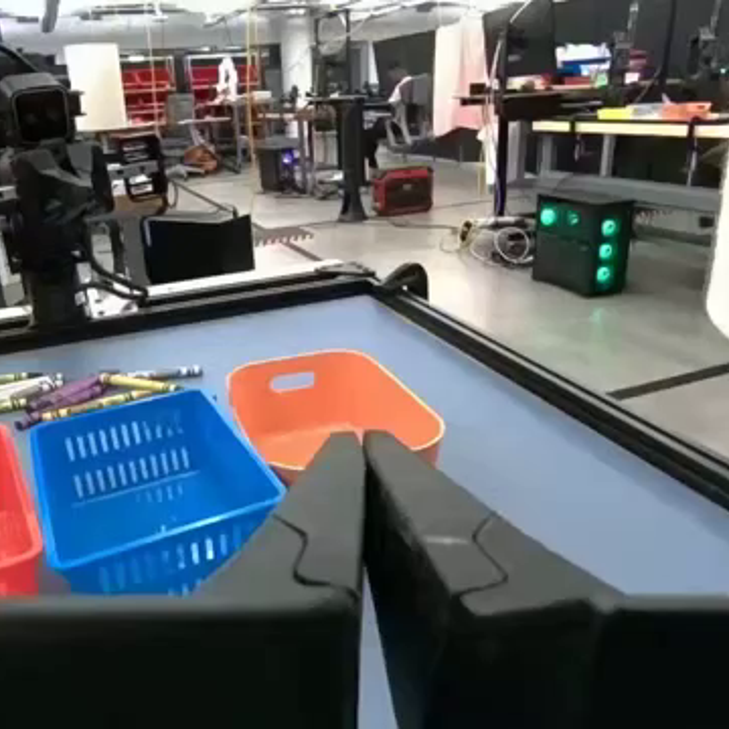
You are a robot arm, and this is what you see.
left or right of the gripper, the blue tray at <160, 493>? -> left
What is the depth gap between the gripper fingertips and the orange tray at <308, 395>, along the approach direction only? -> around 34.8cm
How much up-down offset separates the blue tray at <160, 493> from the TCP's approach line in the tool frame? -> 17.1cm down
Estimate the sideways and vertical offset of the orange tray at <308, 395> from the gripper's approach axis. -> 0.3cm to the left, 13.5cm down
